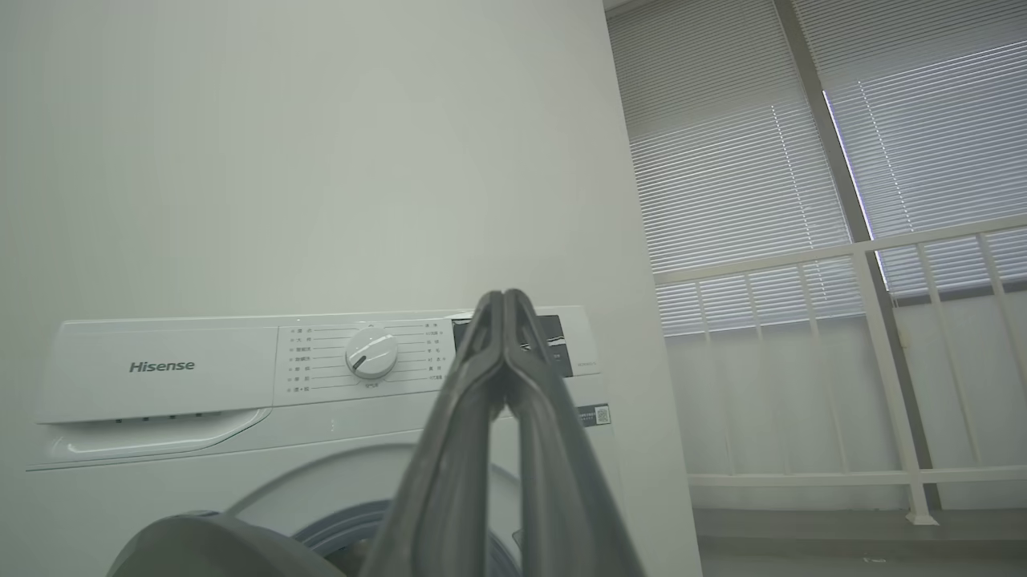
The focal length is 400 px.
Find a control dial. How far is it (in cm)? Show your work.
Pixel: (372, 347)
Edge pixels: (345, 353), (397, 353)
Apparent size = 397 − 345 = 52 px
Physical size ≈ 5.7 cm
Distance from the camera = focal length × physical size / apparent size = 400 × 5.7 / 52 = 43.8 cm
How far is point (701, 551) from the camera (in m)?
1.452
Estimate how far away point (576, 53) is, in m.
1.240
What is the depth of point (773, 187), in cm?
151.5
